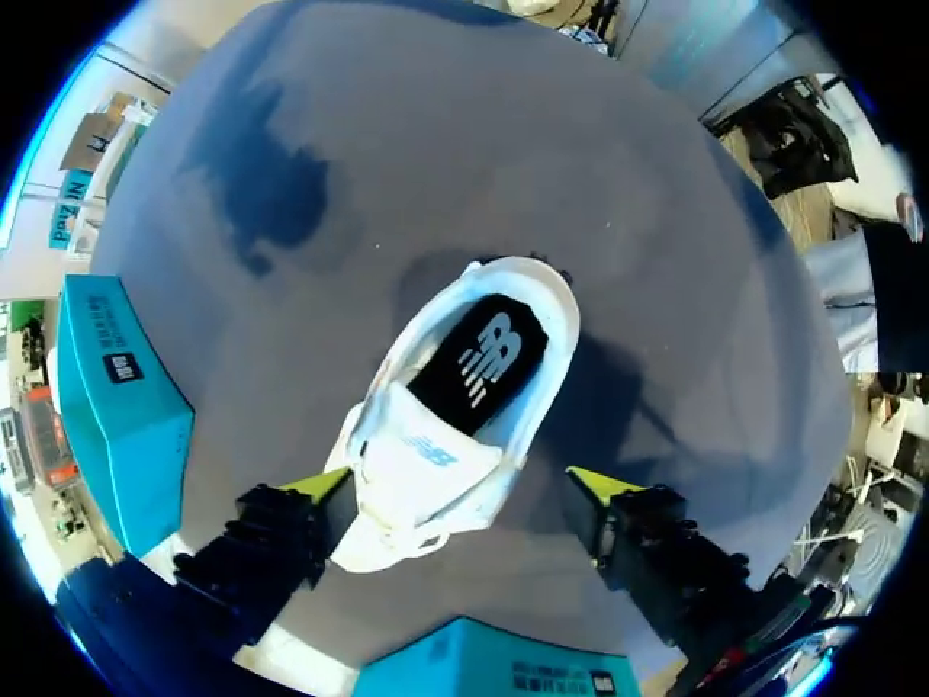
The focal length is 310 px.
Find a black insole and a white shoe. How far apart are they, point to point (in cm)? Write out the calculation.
Black insole: at (488, 356), depth ≈ 19.6 cm
White shoe: at (440, 434), depth ≈ 14.0 cm
Offset in the image plane ≈ 4.5 cm
Depth offset = 19.6 − 14.0 = 5.6 cm
Straight-line distance = √(offset in the image plane² + depth offset²) = √(4.5² + 5.6²) = 7.2 cm
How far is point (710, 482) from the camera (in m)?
0.237
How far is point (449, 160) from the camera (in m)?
0.226
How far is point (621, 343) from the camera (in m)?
0.232
